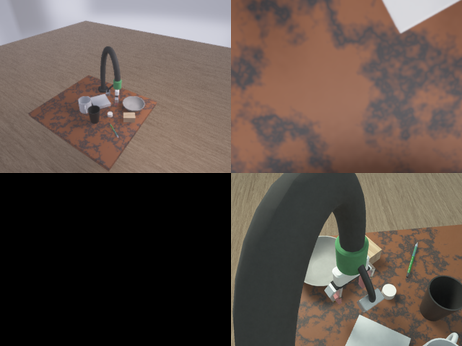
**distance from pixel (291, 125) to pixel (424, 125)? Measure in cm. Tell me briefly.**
Around 5.9 centimetres, point to point.

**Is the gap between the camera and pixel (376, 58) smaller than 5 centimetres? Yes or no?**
No.

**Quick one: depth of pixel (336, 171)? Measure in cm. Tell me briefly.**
About 13.7 centimetres from the camera.

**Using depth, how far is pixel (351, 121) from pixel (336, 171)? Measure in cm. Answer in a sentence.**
I'd say 2.7 centimetres.

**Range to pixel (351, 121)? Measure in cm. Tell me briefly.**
About 12.9 centimetres from the camera.

